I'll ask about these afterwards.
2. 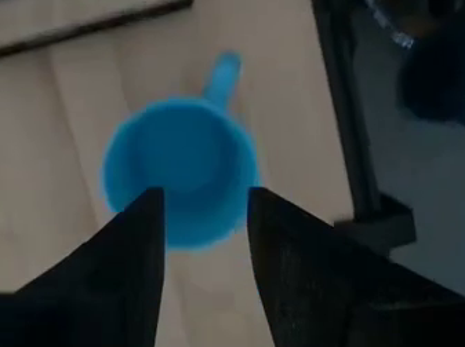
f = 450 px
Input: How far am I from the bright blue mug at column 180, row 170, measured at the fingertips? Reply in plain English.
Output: The fingertips are 0.180 m from the bright blue mug at column 180, row 170.
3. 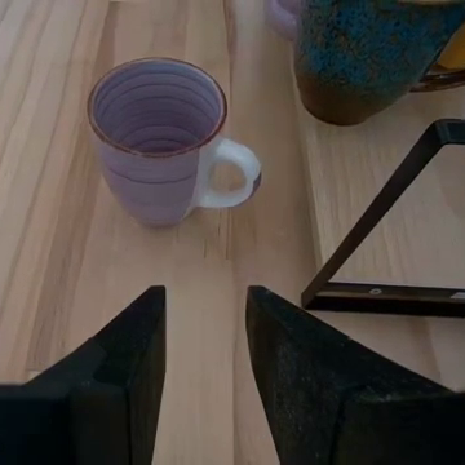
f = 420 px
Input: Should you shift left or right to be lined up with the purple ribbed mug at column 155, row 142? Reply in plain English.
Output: For the purple ribbed mug at column 155, row 142, it's left.
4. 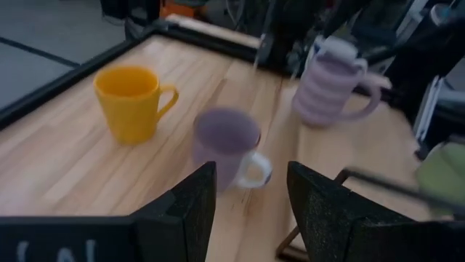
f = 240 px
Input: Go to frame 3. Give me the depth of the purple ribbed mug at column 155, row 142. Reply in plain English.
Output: Approximately 0.309 m.
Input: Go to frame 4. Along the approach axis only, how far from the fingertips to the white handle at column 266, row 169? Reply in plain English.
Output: The white handle at column 266, row 169: 0.160 m.
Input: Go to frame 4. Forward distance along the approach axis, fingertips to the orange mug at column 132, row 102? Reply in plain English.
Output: I'd say 0.214 m.
